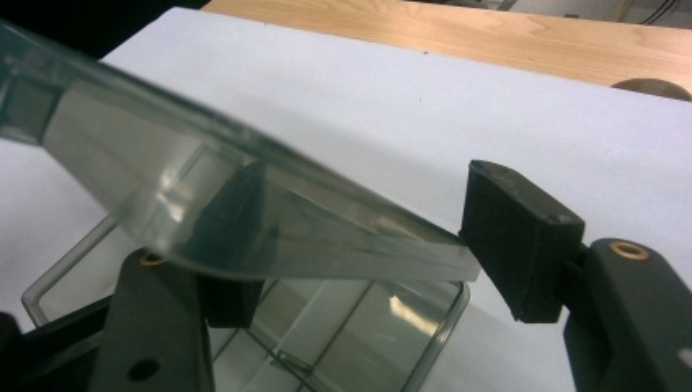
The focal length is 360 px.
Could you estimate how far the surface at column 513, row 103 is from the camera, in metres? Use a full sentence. The distance from the camera to the surface at column 513, row 103 is 0.236 metres.
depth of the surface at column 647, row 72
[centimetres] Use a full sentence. Along the camera's viewing axis, the surface at column 647, row 72 is 24.9 centimetres out.
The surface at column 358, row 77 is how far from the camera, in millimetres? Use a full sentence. Seen from the camera, the surface at column 358, row 77 lies at a depth of 296 millimetres.
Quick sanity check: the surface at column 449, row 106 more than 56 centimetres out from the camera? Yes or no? No.
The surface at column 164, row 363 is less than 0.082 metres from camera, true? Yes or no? Yes.
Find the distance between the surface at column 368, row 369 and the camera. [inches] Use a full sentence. The estimated depth of the surface at column 368, row 369 from the camera is 6.5 inches.
